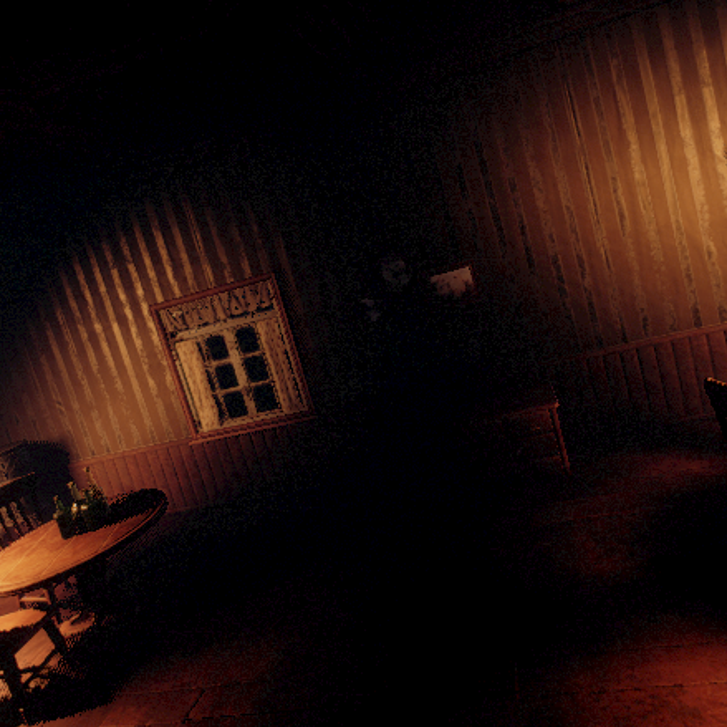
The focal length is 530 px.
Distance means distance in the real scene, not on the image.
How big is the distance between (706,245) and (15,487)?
6793 millimetres

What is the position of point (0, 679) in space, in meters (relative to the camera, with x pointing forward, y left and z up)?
(4.43, 2.76, -2.37)

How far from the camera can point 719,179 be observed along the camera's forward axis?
4463 mm

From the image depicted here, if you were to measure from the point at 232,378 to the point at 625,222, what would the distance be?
735 inches

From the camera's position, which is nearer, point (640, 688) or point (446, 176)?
point (640, 688)

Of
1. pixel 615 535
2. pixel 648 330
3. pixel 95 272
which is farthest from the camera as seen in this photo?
pixel 95 272

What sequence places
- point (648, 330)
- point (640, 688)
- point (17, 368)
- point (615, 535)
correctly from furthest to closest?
point (17, 368) > point (648, 330) > point (615, 535) > point (640, 688)

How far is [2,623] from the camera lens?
13.6 feet

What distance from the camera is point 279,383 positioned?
5.91m

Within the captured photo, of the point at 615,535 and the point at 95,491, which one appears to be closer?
the point at 615,535

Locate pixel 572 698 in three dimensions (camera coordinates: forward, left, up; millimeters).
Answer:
(2755, -1039, -1630)

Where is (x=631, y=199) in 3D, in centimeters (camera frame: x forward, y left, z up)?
(467, -249, 153)

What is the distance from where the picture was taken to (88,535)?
449cm

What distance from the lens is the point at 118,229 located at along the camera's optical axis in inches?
233

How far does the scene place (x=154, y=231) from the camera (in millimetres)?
5826

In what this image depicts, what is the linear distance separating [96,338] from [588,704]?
5.91 meters

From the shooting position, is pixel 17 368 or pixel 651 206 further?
pixel 17 368

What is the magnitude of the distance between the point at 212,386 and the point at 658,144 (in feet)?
62.2

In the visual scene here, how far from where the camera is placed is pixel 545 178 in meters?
4.78

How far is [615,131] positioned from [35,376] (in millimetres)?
7007

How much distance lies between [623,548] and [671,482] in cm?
92

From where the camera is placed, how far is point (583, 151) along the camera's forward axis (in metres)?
4.65

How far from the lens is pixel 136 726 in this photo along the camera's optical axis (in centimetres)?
351
